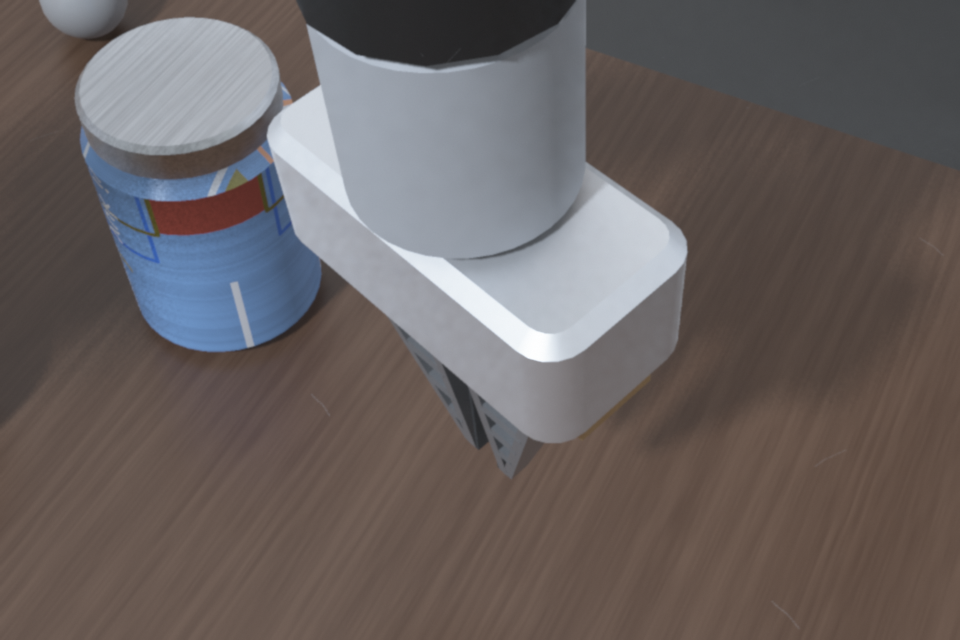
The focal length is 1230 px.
From the lens, the jar seen at (196, 181) is about four hundred millimetres away.
In camera coordinates, the surface at (420, 94) has a depth of two hundred four millimetres.
The scene depth at the surface at (582, 152) is two hundred forty-two millimetres.
For the surface at (83, 404) versus the surface at (597, 211), closer to the camera is the surface at (597, 211).
Going straight from the surface at (234, 242) to the jar seen at (196, 181) covers thirty millimetres.
Measured from the camera, the surface at (234, 242) is four hundred twenty-two millimetres away.
The distance between the camera and the surface at (271, 97) comes out to four hundred three millimetres.
The distance of the surface at (420, 94) from the surface at (597, 211) is about fifty-seven millimetres.
